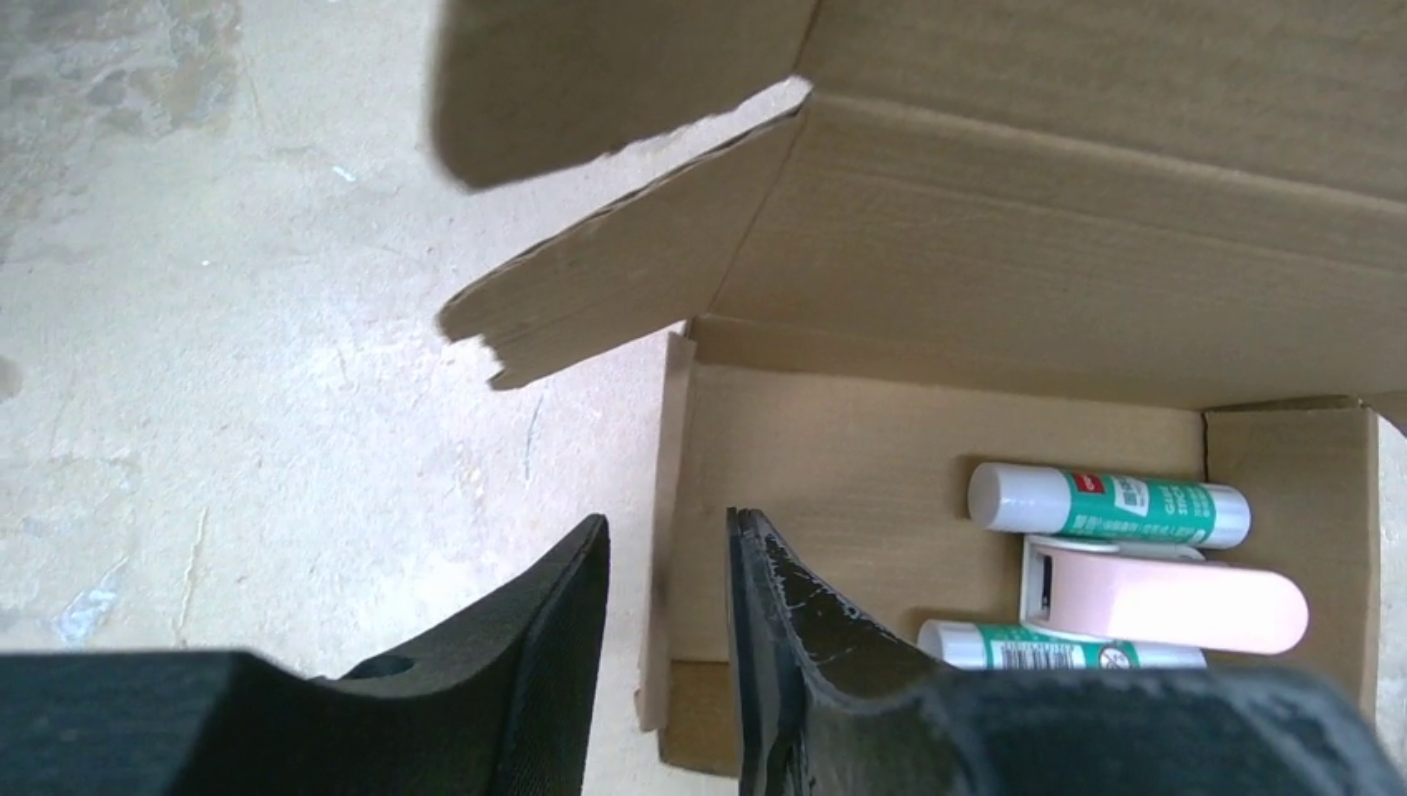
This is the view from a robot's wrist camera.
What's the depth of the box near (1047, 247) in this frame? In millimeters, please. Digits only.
107
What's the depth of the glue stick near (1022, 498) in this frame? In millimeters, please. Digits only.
199
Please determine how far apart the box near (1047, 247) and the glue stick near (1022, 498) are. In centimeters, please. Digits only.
11.1
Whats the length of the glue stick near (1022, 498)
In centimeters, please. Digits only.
8.2
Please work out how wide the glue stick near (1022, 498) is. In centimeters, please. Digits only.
1.9
